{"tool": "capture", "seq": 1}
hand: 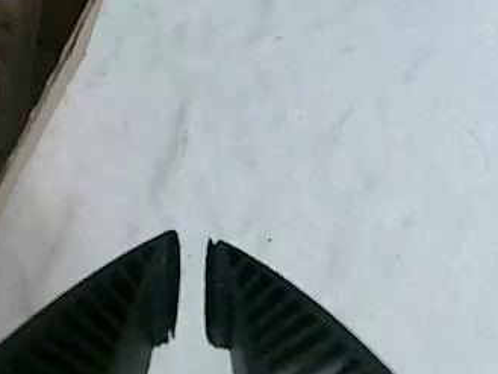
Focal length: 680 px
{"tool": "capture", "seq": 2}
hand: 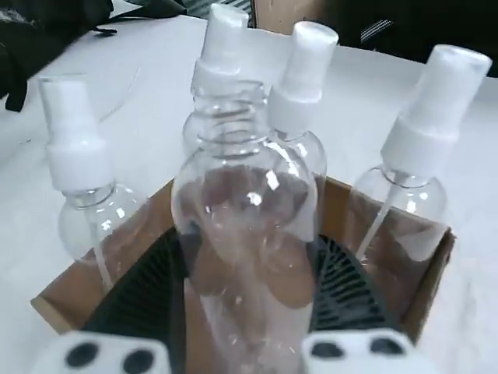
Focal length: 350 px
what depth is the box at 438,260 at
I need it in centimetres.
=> 17.1 centimetres
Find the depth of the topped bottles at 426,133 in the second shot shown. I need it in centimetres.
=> 11.7 centimetres
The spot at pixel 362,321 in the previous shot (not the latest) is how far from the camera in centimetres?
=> 20.6 centimetres
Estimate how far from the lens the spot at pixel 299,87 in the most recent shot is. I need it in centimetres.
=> 13.5 centimetres
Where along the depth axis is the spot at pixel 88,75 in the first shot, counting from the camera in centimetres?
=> 21.0 centimetres
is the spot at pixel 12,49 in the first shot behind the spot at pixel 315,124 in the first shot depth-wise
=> no
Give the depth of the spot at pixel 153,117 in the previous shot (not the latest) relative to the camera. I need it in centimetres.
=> 21.2 centimetres
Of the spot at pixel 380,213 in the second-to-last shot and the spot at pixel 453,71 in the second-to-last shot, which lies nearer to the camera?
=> the spot at pixel 380,213 in the second-to-last shot
